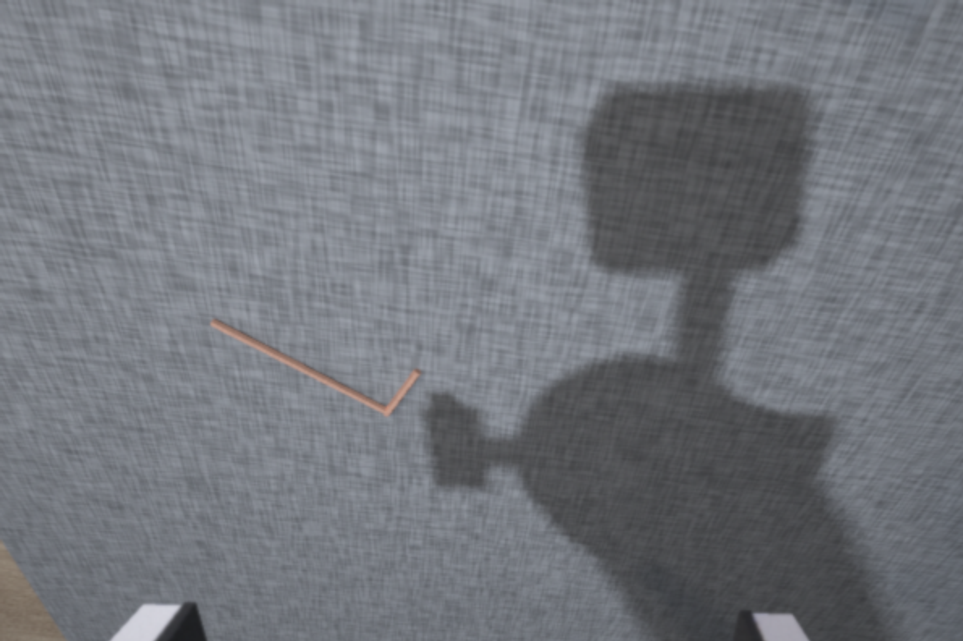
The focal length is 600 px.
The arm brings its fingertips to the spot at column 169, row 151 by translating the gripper 11.5 cm to the left, 7.3 cm up and 14.3 cm forward.
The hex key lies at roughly 26.4 cm from the camera.
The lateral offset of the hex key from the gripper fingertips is 8.2 cm to the left.
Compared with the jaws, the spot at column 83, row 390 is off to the left.
